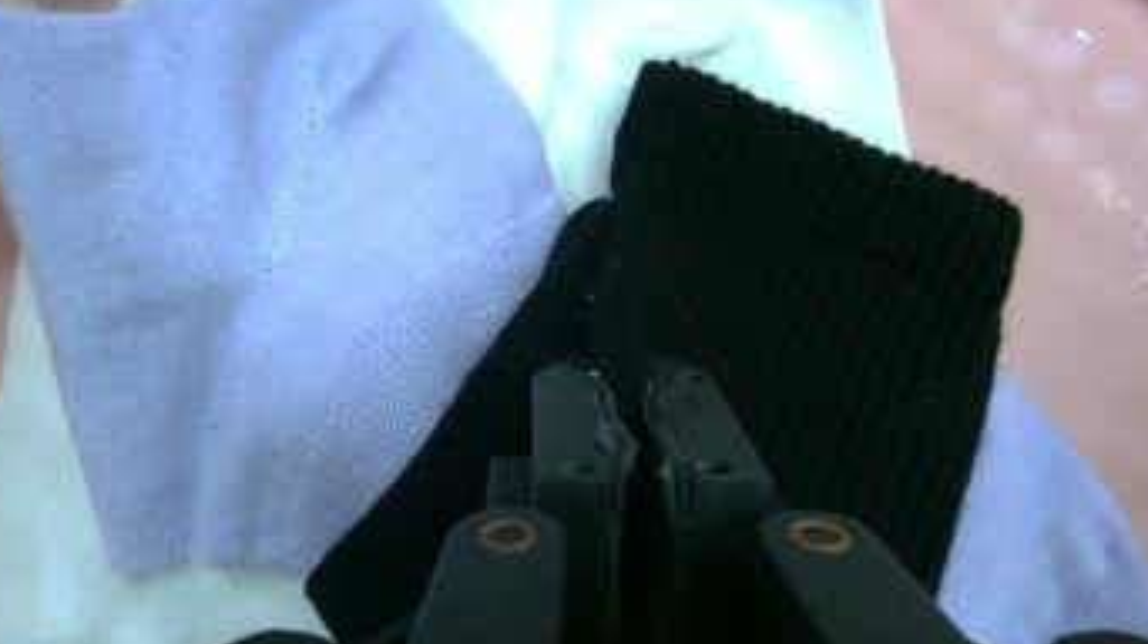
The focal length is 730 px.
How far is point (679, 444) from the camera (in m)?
0.082
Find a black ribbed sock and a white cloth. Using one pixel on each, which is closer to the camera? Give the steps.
Black ribbed sock: at (807, 266), depth ≈ 10.6 cm
White cloth: at (783, 31), depth ≈ 13.4 cm
Comparison: 10.6 < 13.4
Answer: black ribbed sock
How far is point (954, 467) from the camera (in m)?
0.098
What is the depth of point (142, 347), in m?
0.106
